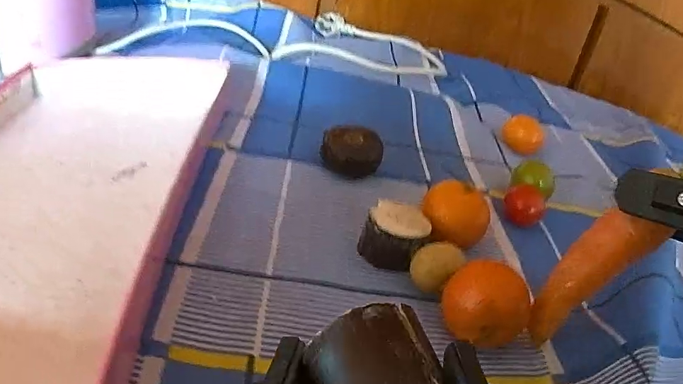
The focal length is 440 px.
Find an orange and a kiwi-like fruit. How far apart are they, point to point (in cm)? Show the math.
Orange: at (484, 302), depth ≈ 17.1 cm
Kiwi-like fruit: at (434, 266), depth ≈ 19.7 cm
Difference across the image ≈ 2.1 cm
Depth difference = 19.7 − 17.1 = 2.6 cm
Total distance = √(difference across the image² + depth difference²) = √(2.1² + 2.6²) = 3.3 cm
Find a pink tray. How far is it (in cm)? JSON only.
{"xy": [24, 238], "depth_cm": 16.5}
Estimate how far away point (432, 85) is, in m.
0.418
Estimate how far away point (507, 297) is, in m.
0.173
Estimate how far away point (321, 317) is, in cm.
18.0
